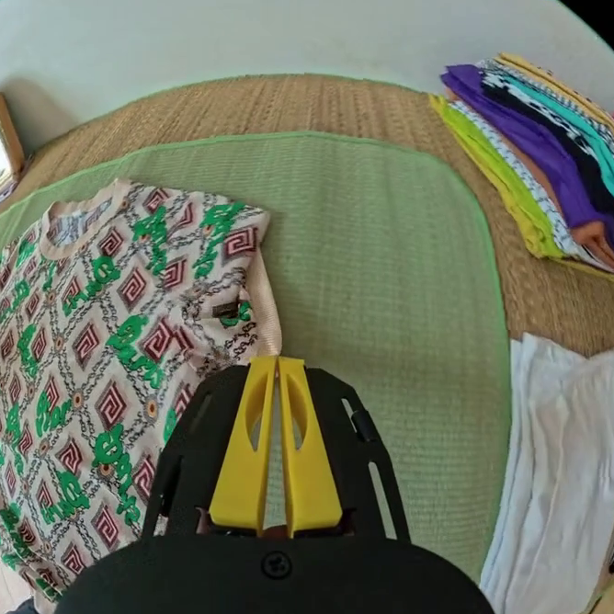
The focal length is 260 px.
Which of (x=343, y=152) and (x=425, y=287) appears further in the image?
(x=343, y=152)

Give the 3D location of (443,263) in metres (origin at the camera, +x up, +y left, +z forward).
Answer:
(0.049, -0.138, 0.247)

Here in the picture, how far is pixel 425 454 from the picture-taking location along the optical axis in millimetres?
174

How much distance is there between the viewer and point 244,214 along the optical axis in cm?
26.2

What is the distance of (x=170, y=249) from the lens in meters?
0.248

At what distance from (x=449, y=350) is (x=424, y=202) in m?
0.173

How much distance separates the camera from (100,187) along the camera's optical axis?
0.307 m

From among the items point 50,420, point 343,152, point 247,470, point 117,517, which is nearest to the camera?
point 247,470

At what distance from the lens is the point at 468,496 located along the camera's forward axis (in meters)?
0.157

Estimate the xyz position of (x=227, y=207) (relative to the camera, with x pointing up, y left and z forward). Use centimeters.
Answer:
(11.1, 8.3, 26.7)

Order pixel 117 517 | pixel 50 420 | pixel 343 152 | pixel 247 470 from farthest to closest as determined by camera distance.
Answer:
pixel 343 152
pixel 50 420
pixel 117 517
pixel 247 470

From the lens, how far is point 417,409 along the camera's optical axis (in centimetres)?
18.9

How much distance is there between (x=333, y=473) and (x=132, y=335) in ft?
0.762

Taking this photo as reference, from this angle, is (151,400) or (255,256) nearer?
(151,400)

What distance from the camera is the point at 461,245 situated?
0.849ft

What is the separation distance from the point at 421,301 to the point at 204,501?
0.229 meters

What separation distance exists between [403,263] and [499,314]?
11.6 cm

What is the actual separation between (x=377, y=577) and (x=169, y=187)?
1.264ft

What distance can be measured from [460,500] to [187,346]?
27.6 cm

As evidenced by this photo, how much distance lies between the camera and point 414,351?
209 mm

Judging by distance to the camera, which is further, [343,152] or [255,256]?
[343,152]

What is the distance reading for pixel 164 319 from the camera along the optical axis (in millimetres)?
216

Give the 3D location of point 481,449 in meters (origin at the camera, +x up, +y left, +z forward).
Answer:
(-0.113, -0.159, 0.175)
